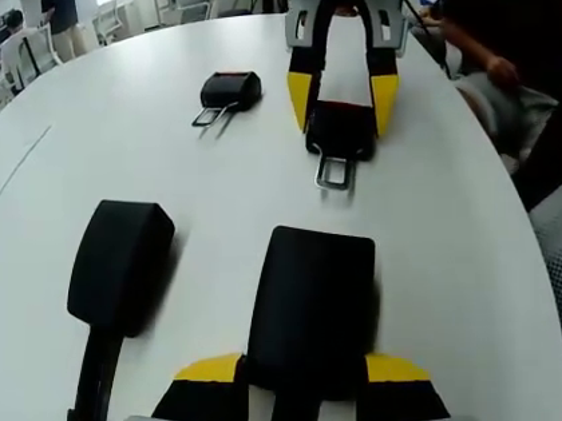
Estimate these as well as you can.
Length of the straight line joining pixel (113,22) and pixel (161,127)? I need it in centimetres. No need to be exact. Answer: 462
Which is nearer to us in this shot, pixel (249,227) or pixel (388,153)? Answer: pixel (249,227)
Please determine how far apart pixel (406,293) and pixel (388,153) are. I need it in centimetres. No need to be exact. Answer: 11
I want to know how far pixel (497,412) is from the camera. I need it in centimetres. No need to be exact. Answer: 8
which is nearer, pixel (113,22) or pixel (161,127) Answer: pixel (161,127)
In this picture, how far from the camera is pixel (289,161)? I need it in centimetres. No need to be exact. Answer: 20
